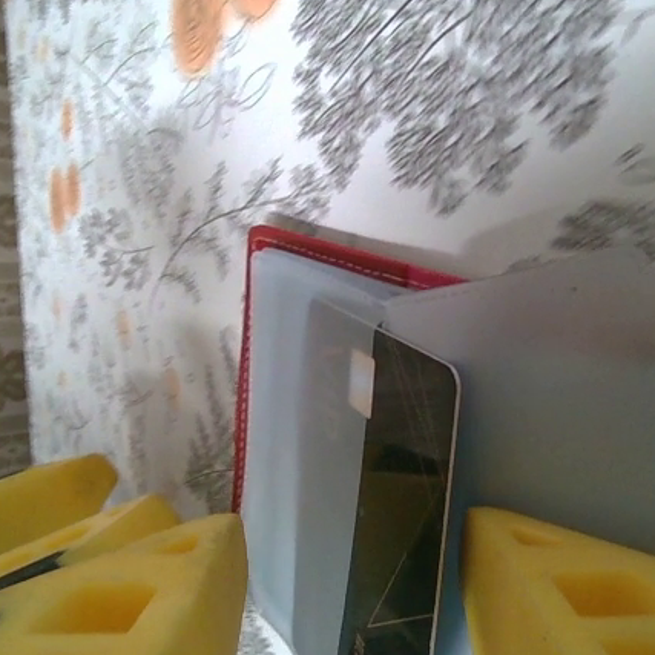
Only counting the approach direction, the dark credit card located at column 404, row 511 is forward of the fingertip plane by 0.9 centimeters.
